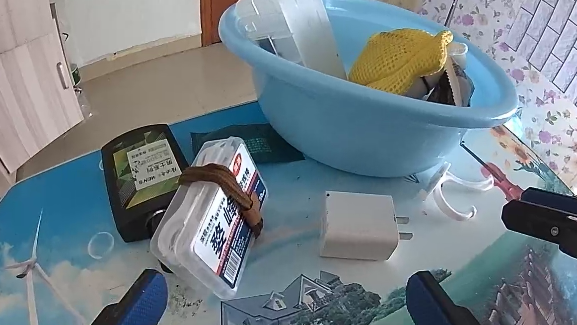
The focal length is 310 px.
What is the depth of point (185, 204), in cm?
13.9
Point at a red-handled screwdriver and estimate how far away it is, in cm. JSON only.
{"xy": [497, 172], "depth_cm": 25.8}
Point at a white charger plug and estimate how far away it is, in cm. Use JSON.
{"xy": [358, 227], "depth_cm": 17.0}
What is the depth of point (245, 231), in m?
0.166
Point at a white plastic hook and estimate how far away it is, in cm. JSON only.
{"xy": [443, 202], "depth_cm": 21.0}
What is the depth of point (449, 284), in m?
0.173
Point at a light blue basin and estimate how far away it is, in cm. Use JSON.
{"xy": [363, 132], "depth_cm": 17.8}
